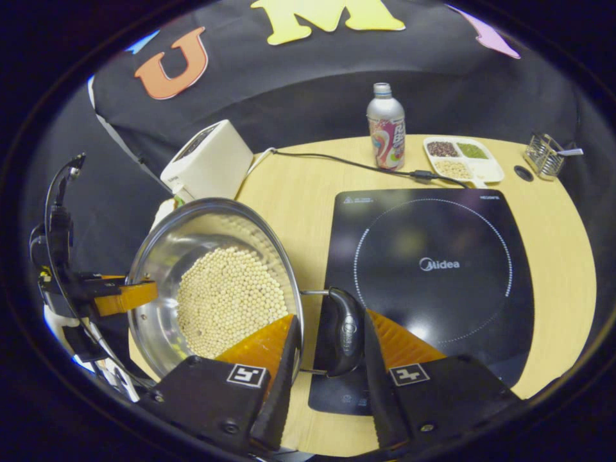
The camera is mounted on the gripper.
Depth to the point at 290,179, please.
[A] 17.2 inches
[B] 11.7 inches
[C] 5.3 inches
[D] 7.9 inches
A
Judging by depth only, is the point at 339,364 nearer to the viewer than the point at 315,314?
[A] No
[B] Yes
B
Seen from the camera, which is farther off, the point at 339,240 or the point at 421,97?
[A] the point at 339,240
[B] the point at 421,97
B
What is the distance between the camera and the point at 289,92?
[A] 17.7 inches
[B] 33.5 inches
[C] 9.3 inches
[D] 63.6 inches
A
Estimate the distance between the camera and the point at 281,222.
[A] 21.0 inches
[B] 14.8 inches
B
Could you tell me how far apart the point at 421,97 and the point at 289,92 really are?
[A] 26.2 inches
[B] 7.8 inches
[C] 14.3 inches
C
